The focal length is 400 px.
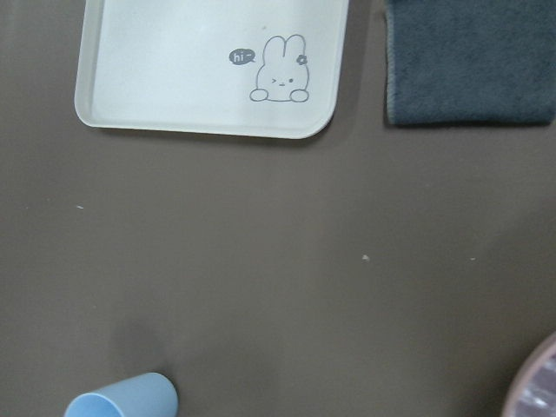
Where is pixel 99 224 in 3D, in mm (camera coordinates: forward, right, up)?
(459, -205, -20)

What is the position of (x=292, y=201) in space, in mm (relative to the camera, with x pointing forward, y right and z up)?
(375, 12, 5)

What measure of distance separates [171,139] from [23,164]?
0.741 feet

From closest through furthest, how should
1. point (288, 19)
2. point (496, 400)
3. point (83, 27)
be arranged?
point (496, 400) < point (288, 19) < point (83, 27)

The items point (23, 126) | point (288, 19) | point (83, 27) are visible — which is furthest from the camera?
point (23, 126)

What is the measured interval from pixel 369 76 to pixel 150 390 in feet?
1.169

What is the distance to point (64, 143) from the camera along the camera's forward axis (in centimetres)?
48.3

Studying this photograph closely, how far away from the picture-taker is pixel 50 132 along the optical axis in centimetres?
49.2

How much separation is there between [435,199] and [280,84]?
6.93 inches

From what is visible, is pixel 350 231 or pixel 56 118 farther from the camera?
pixel 56 118

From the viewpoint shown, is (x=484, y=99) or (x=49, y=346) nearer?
(x=484, y=99)

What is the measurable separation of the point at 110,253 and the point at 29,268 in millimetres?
130

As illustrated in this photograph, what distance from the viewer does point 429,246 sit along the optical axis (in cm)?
33.0

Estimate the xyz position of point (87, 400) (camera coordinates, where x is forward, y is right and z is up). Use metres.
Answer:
(0.363, -0.174, -0.175)

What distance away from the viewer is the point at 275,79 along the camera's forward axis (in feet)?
1.259

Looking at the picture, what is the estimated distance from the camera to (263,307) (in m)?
0.382

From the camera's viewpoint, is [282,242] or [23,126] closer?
[282,242]

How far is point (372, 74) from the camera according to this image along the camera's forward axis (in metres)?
0.352

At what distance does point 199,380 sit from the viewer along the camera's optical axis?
1.326 feet

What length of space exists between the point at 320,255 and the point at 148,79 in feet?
0.879

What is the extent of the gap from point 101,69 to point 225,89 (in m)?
0.169

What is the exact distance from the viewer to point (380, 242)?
345mm

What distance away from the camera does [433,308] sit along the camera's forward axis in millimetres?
327
